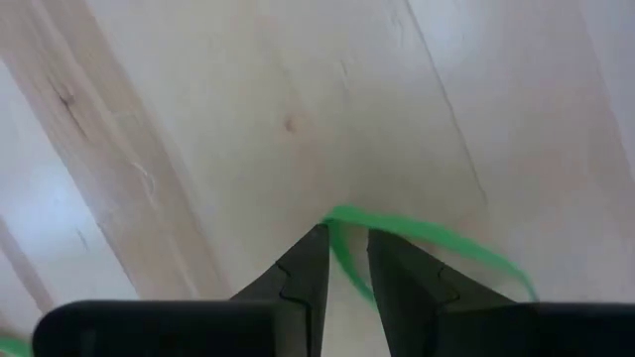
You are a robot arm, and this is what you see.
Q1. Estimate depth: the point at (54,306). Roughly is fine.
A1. ~134 millimeters

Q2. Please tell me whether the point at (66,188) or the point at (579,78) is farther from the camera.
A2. the point at (66,188)

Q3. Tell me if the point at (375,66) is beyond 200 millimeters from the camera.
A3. no

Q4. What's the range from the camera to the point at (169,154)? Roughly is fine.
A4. ~117 millimeters

